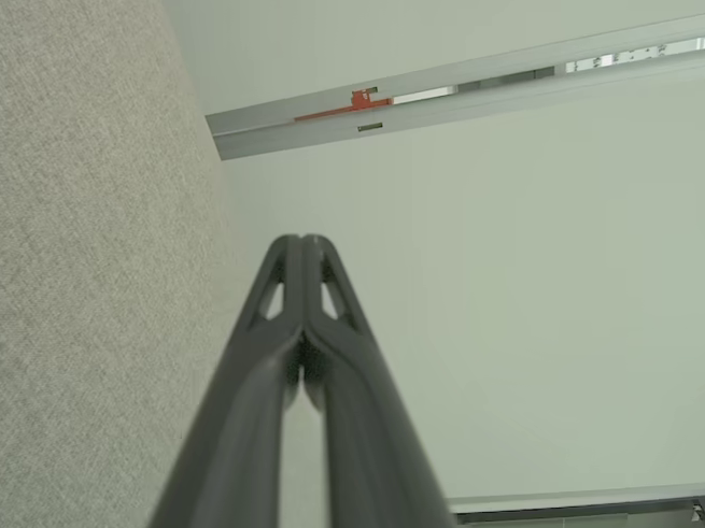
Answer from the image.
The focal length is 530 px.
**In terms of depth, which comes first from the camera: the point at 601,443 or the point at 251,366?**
the point at 251,366

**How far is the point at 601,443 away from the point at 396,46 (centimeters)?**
approximately 92.2 centimetres

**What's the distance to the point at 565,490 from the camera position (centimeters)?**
approximately 125.9 centimetres

